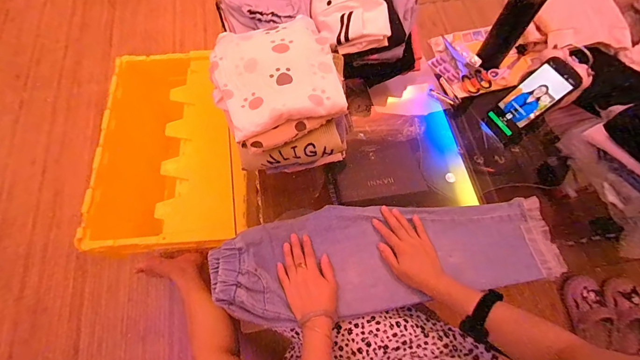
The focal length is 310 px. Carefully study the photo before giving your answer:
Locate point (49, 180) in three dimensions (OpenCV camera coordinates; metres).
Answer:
(-0.959, 0.002, 1.103)

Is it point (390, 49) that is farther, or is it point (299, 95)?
point (390, 49)

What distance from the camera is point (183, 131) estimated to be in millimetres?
874

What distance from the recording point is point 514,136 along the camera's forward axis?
2.203ft

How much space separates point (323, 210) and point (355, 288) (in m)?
0.158

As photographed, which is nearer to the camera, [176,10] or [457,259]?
[457,259]

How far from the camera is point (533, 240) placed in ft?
1.900

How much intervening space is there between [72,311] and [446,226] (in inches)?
42.68

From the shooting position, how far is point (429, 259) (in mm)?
550

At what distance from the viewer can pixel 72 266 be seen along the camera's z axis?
3.310 feet

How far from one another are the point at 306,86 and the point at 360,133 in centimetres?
36.2

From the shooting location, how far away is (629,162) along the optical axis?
1.889ft

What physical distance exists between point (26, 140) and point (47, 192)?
0.215 m

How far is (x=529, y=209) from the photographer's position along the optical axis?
58.9 cm

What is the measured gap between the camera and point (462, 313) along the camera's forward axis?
0.480 metres

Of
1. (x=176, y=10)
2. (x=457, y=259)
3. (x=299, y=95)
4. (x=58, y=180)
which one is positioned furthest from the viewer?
(x=176, y=10)

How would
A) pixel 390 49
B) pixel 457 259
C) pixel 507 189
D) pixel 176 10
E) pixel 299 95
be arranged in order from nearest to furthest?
pixel 299 95, pixel 457 259, pixel 390 49, pixel 507 189, pixel 176 10

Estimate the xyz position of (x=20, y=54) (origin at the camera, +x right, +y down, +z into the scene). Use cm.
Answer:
(-126.3, -52.8, 130.9)

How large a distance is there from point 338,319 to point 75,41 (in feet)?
5.376

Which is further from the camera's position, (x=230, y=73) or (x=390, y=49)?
(x=390, y=49)

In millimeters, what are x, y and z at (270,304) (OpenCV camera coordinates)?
(-85, 213, 531)

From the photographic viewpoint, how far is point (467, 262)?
0.582 meters

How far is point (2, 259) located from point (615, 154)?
155.4cm
